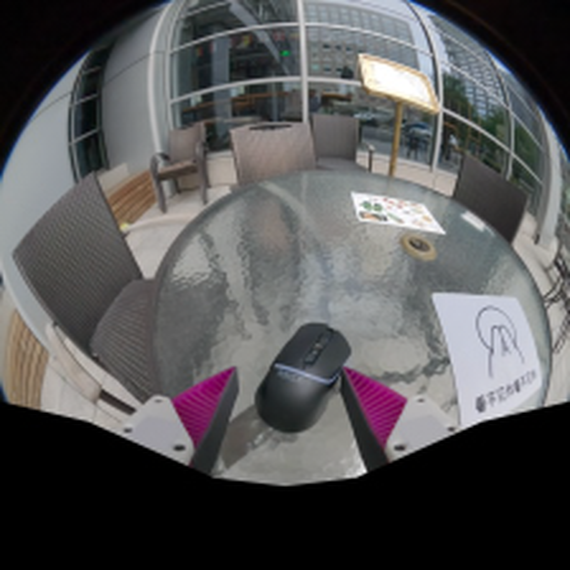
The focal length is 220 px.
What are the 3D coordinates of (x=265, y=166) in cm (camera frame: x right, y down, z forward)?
(-11.3, -67.7, 115.4)

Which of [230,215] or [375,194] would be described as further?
[375,194]

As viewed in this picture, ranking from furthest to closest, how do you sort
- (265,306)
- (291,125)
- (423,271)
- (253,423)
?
(291,125)
(423,271)
(265,306)
(253,423)

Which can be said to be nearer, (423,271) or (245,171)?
(423,271)

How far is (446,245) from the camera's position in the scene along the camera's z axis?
36.6 cm

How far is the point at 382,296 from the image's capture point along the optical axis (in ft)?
0.921

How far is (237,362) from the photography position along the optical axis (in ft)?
0.732

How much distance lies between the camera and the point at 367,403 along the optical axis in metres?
0.103

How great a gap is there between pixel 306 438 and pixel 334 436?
2.6 cm

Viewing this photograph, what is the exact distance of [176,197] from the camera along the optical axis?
8.671ft

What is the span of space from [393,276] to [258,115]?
3.029m

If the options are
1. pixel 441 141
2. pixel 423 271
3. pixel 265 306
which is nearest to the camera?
pixel 265 306

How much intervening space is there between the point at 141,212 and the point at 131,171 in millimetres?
776

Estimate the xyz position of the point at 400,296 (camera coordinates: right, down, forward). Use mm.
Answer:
(159, 17, 278)

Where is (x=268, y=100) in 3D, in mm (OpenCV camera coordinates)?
(-220, -2367, 2114)

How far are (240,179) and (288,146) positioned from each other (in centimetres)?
35.7

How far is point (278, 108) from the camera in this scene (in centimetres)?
218.4

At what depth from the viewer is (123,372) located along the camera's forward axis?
1.762 feet

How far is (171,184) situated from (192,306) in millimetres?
3067

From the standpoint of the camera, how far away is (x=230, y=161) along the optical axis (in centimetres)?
254.2

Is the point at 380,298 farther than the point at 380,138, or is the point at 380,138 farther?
the point at 380,138

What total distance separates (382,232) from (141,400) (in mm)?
758

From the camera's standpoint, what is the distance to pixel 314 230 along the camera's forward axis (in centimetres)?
39.8
